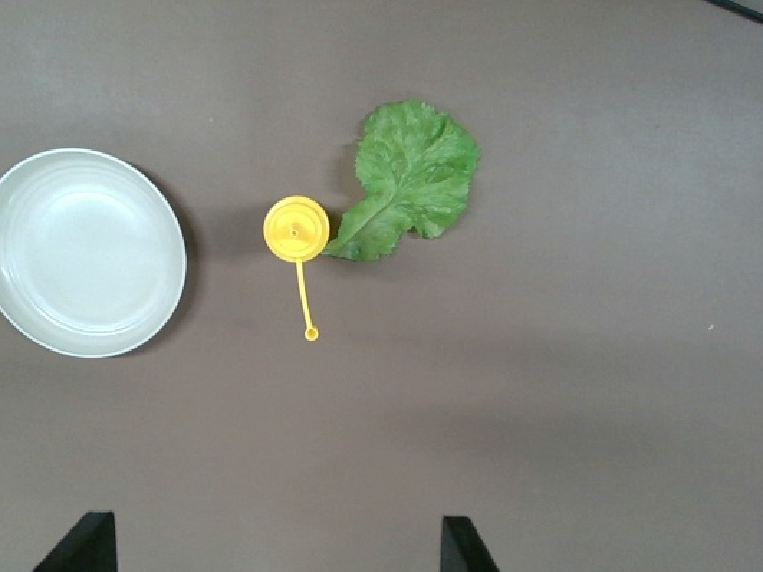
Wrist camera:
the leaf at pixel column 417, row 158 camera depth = 20.2 inches.
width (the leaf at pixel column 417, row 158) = 4.2 inches.
